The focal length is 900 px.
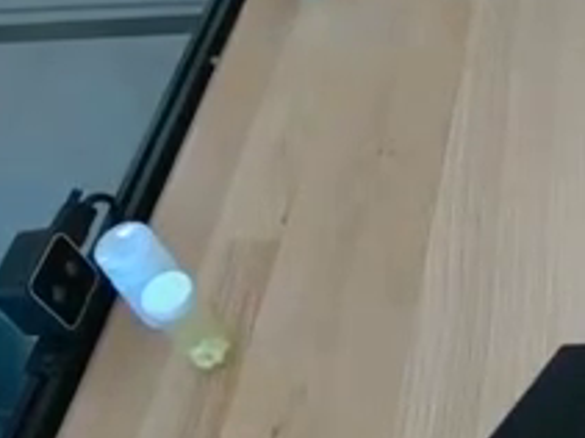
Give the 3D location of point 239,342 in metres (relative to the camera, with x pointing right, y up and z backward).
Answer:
(-0.027, -0.069, -0.530)

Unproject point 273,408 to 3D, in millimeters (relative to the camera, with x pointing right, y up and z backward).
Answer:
(-8, -101, -495)

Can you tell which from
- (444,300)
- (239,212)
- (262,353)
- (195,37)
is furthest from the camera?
(195,37)

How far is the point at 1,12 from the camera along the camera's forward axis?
265.1 centimetres

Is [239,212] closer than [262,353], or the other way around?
[262,353]

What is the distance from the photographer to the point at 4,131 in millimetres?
2286

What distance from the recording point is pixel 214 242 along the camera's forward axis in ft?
1.93

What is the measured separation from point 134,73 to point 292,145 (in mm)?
1731

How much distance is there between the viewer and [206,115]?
0.67m

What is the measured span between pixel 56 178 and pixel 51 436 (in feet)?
5.36

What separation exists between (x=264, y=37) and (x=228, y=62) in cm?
3.4

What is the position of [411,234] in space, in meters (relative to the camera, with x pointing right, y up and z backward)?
(0.071, -0.009, -0.539)

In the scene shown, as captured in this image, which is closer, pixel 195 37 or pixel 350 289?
pixel 350 289

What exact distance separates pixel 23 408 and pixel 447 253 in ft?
1.00

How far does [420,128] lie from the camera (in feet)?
1.95

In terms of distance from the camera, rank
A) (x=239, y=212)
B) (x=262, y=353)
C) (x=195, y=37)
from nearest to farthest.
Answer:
(x=262, y=353) < (x=239, y=212) < (x=195, y=37)

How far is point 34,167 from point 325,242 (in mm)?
1708

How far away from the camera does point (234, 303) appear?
550 mm

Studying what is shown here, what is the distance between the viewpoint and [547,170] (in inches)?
13.66

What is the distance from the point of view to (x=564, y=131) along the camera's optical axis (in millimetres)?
357

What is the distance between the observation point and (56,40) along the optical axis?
8.154 ft

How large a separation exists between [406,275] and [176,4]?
203.8 cm
